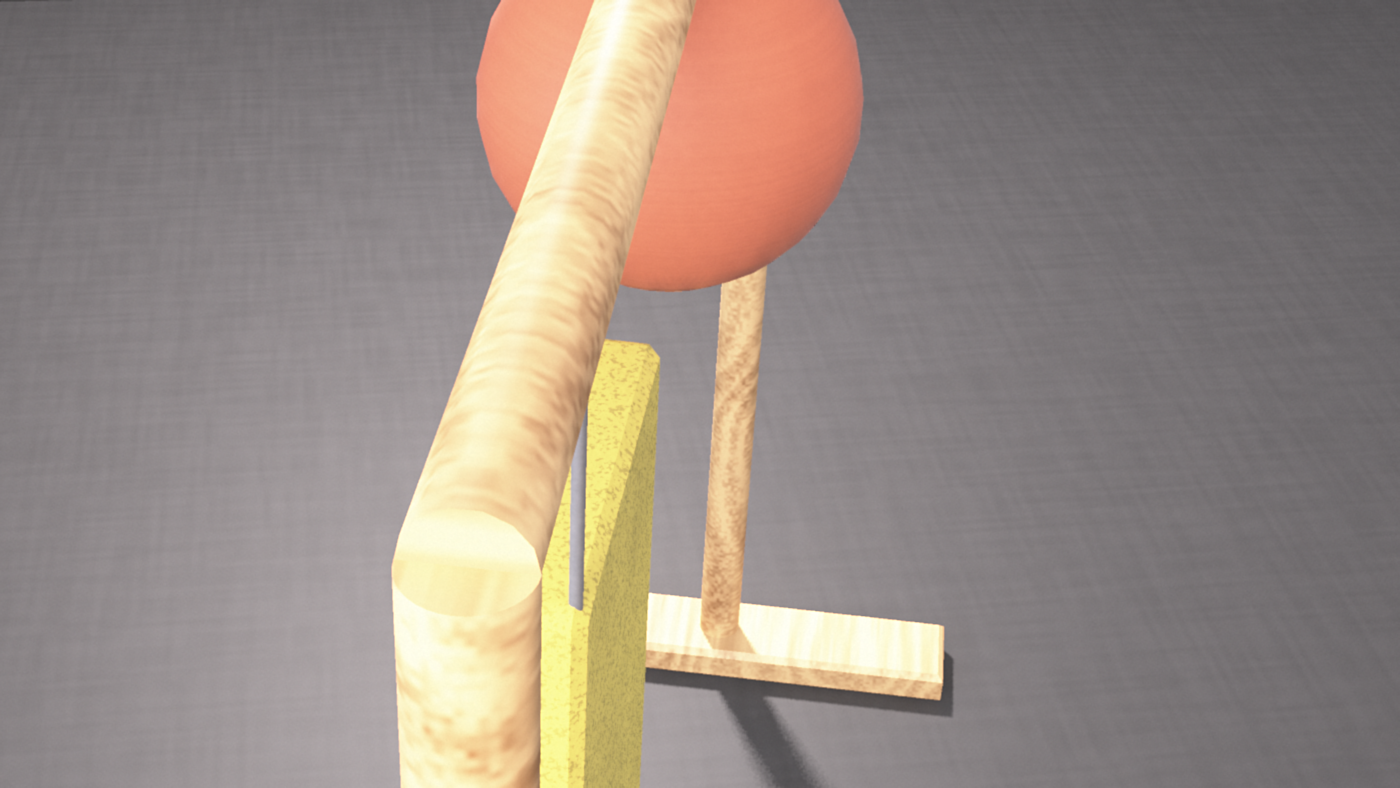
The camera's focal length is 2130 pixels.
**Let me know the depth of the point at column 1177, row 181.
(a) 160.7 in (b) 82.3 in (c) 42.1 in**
c

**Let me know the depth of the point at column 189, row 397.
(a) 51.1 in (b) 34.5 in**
b

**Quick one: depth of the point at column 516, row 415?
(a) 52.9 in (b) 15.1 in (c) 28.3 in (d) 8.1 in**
d

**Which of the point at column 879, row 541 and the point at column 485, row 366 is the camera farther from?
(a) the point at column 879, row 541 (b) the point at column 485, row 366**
a

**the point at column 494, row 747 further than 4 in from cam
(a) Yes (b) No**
a

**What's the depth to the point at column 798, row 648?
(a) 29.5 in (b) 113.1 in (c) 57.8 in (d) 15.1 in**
a

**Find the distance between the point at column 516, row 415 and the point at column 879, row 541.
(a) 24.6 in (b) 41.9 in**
a

